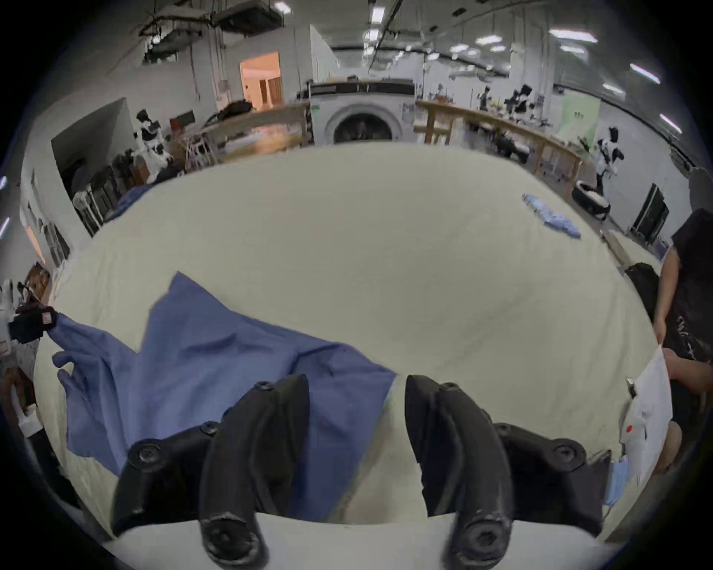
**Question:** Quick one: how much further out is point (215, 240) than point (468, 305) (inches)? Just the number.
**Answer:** 3.3

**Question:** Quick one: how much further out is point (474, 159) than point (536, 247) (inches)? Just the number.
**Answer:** 11.9

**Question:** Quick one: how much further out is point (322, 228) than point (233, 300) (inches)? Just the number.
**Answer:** 3.1

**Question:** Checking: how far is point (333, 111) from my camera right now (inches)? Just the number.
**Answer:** 35.6

